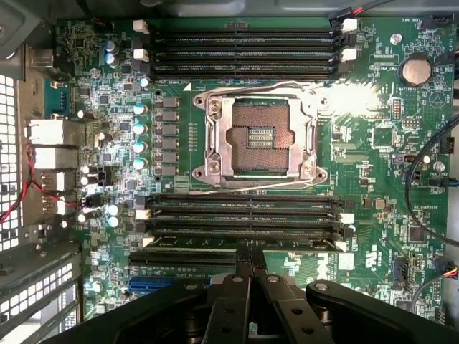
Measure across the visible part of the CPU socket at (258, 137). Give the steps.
Actual span: about 8.2 cm
Endpoints: (205, 142), (315, 133)
Span in the image = sqrt((315 - 205)^2 + (142 - 133)^2) = 110 px
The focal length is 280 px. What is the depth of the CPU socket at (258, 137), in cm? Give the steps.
Distance = focal length * actual span / span in the image = 280 * 8.2 / 110 = 20.9 cm
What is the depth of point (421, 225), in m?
0.20
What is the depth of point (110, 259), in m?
0.23
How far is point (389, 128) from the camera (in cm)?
21.0
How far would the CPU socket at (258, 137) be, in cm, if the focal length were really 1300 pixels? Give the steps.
Distance = focal length * actual span / span in the image = 1300 * 8.2 / 110 = 96.9 cm
